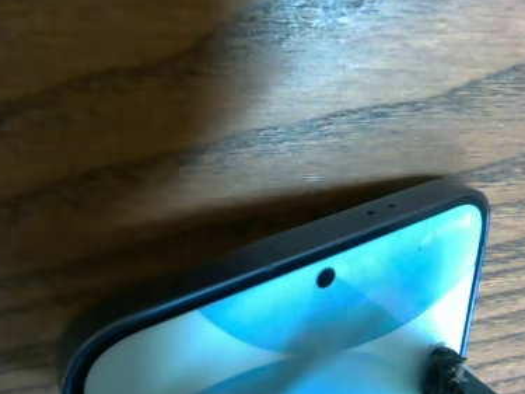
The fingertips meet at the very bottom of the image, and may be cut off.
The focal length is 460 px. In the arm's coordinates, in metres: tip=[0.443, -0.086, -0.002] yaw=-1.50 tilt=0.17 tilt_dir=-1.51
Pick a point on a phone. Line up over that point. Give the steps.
Phone: at (242, 375)
Where the gripper would land: (265, 388)
Error right in the picture ≈ -0.006 m
Error up in the picture ≈ 0.013 m
Picture right, in the arm's axes = (cos(yaw), sin(yaw)) = (cos(-1.50), sin(-1.50)) = (0.071, -0.997)
Picture up, in the arm's axes = (-sin(yaw), cos(yaw)) = (0.997, 0.071)
Move = error right × picture right + error up × picture up = -0.006 × (0.071, -0.997) + 0.013 × (0.997, 0.071) = (0.013, 0.007) m
Target = tip + move = (0.443, -0.086) + (0.013, 0.007) = (0.456, -0.079) m
Distance to move = √(0.013² + 0.007²) = 0.015 m
Already lined up (within 0.02 m)? 0.015 < 0.02, so yes
